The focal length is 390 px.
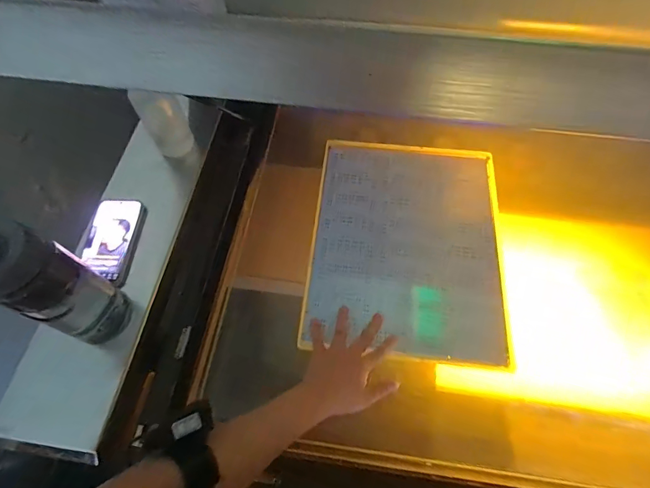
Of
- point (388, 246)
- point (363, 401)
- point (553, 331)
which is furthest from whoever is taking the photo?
point (553, 331)

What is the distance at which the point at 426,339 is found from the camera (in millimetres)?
635

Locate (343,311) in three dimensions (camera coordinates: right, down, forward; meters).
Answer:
(0.030, 0.113, 0.646)

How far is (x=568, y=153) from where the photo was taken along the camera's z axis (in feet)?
3.346

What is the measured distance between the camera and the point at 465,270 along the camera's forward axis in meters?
0.679

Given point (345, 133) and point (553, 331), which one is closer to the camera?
point (553, 331)

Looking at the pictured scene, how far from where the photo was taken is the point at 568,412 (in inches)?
29.66

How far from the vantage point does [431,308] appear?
0.658 metres

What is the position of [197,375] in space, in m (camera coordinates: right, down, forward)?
(-0.201, 0.208, 0.616)

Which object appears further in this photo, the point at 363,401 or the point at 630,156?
the point at 630,156

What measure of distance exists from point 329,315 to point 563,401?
0.507 metres

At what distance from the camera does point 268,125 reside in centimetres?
83.5

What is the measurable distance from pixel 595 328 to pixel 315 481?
0.627m

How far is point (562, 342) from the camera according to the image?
78.7 cm

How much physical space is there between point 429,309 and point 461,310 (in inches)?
2.10

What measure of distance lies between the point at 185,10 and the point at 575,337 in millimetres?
932

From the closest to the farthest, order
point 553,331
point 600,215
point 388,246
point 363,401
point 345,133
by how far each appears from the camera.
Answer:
1. point 363,401
2. point 388,246
3. point 553,331
4. point 345,133
5. point 600,215

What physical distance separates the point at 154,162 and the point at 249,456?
1.812 feet

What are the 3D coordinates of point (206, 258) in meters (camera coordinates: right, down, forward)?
(-0.215, 0.027, 0.711)

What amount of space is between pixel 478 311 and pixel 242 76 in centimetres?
62.5

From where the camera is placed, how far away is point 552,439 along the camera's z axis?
742 millimetres

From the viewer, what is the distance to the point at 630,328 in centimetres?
78.9

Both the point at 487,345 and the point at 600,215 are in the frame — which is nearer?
the point at 487,345
